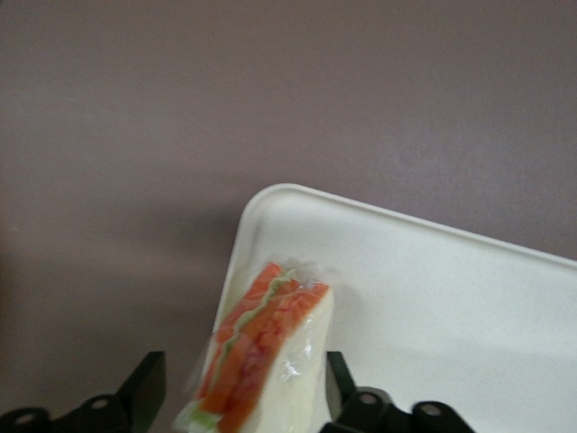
Comparing how far the sandwich at pixel <266, 352> and point <544, 381> are from the camera, the farther is point <544, 381>.
Point <170, 335> sits 28.2 cm from the camera.
Looking through the camera, point <407, 159> is about 24.1 cm away.
